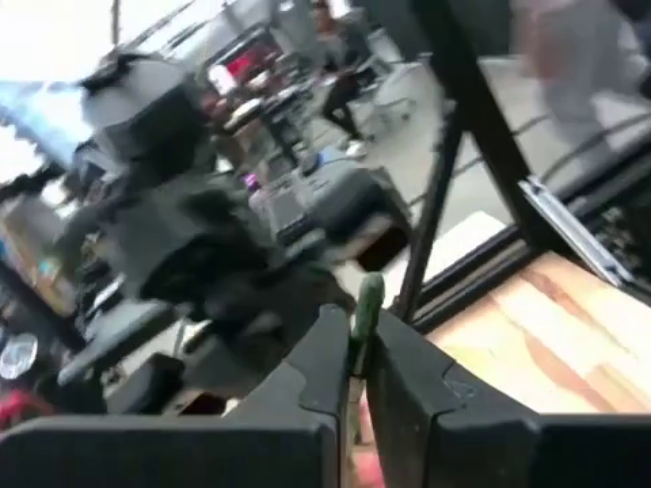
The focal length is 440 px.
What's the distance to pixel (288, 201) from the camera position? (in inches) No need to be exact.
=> 42 in
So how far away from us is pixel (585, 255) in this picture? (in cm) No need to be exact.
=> 49 cm
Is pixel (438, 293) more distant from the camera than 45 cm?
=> yes
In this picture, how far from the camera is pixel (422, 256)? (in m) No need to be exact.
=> 0.54 m
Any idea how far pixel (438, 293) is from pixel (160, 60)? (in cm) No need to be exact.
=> 47 cm
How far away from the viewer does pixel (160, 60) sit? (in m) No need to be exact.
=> 0.25 m
